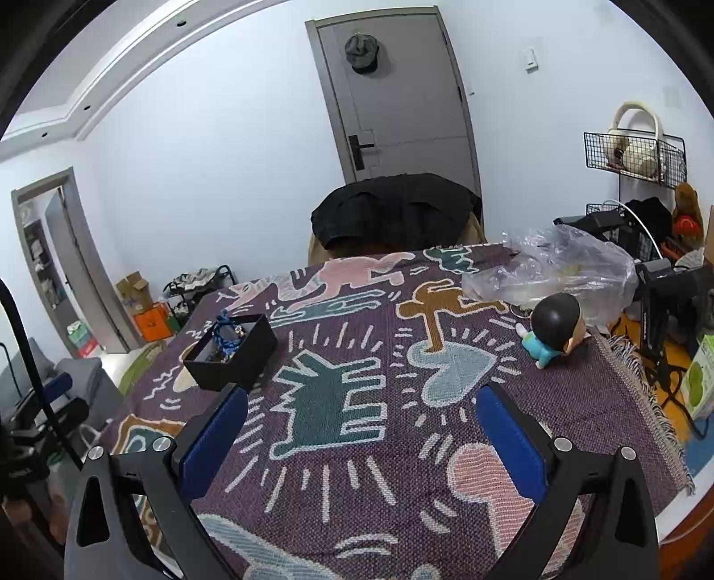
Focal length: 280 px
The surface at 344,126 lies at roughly 146.3 centimetres from the camera.
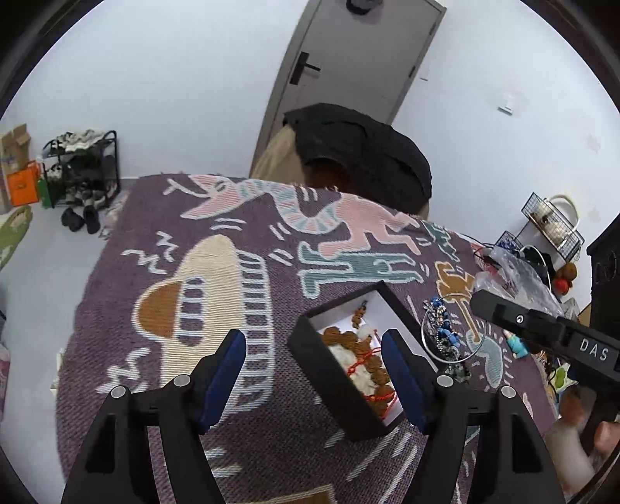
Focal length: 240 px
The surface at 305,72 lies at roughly 110.8 centimetres from the camera.
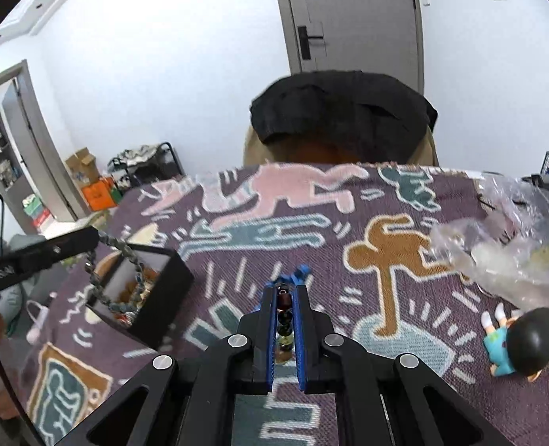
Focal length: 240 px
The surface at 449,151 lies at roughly 106.7 centimetres from the camera.
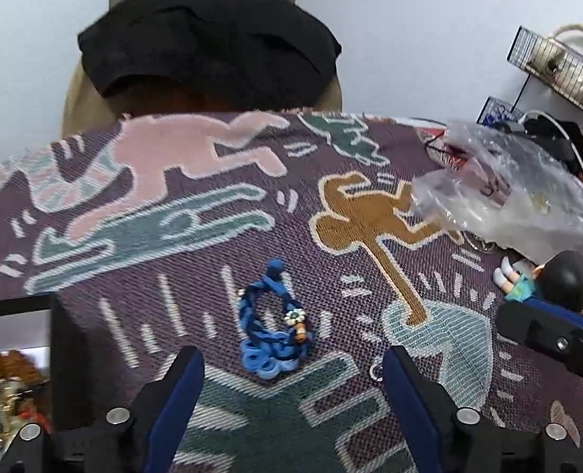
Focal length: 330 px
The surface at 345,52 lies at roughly 118.2 centimetres from the camera.
